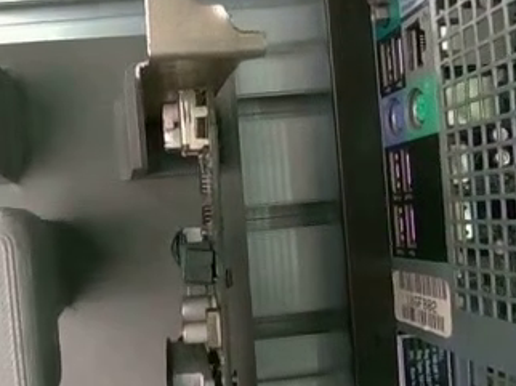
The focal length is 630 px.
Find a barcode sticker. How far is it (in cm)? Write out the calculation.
Location: (420, 293)
Edge pixels: (422, 274), (422, 329)
Apparent size = 329 - 274 = 55 px
Actual size ≈ 1.8 cm
Depth = focal length · actual size / apparent size = 630 · 1.8 / 55 = 20.6 cm
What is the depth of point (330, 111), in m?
0.23
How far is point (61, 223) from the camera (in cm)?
21.8
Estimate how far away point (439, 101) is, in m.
0.17
